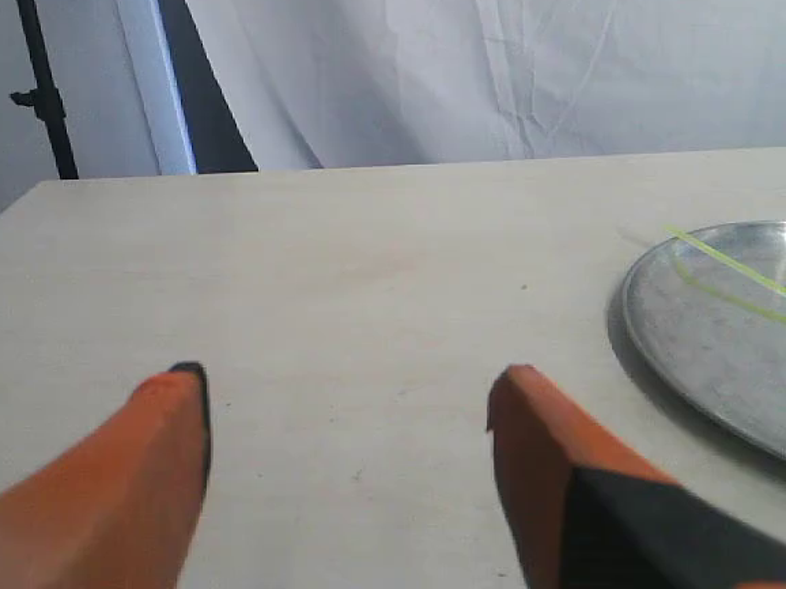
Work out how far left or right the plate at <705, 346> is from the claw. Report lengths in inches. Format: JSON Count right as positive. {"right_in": 8.1}
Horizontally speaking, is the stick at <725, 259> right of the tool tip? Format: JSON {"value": true}
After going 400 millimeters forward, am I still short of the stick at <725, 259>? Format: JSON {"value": false}
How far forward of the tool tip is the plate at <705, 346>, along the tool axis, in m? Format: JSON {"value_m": 0.246}
